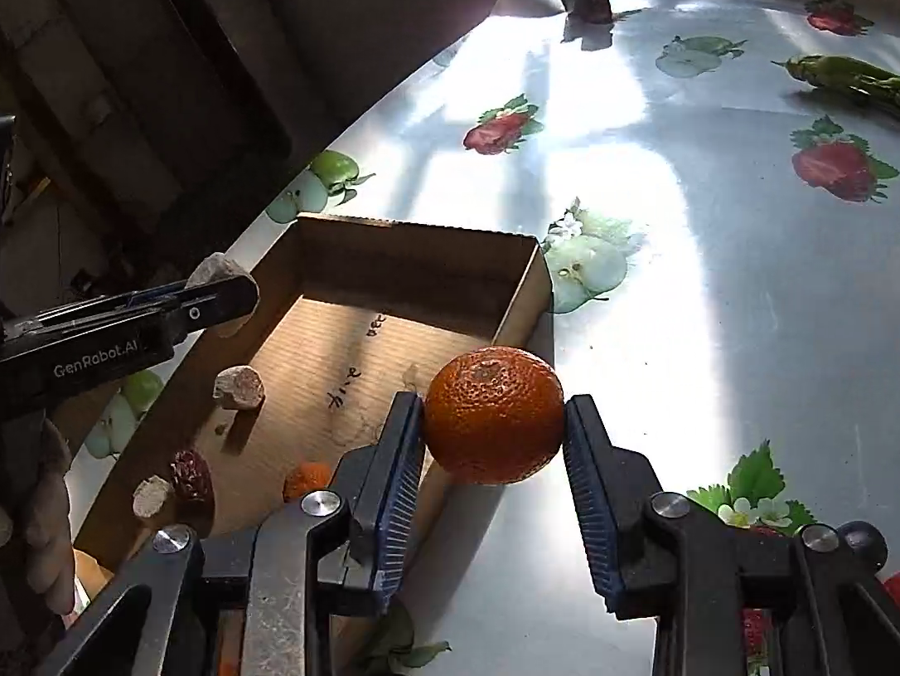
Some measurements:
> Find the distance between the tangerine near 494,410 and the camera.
4.3 in.
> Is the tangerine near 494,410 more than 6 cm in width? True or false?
False.
